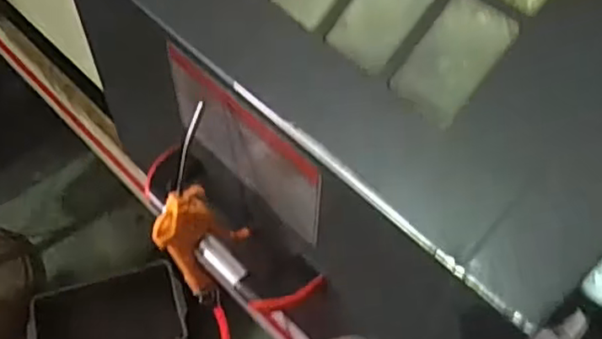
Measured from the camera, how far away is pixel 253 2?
519mm

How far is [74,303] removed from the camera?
1465 mm

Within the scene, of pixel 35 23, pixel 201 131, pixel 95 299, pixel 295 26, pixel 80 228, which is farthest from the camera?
pixel 80 228

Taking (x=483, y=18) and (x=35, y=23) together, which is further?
(x=35, y=23)

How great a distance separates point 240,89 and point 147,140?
293mm

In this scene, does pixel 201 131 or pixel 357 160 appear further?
pixel 201 131

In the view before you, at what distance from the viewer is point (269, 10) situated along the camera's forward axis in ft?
1.677

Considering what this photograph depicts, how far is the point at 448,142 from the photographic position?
431 millimetres

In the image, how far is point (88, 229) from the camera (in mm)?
1710

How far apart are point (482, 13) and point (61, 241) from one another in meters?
1.493

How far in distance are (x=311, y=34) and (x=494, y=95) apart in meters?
0.149

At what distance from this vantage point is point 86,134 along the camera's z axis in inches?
39.44

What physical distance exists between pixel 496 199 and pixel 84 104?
0.763 metres

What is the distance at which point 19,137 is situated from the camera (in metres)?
1.862

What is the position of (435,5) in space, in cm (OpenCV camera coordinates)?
(9.5, -11.6, 45.2)

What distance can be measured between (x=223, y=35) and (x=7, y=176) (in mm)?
1562

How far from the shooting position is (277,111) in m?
0.495

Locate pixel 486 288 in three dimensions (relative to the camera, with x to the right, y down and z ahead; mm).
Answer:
(119, 76, 408)

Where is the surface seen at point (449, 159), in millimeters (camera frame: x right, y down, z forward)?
(100, -7, 431)

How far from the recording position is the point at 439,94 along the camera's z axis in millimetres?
438

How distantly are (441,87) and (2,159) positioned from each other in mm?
1711

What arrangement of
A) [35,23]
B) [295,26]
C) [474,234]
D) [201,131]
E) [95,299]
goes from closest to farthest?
[474,234] < [295,26] < [201,131] < [35,23] < [95,299]

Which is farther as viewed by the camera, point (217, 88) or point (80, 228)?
point (80, 228)
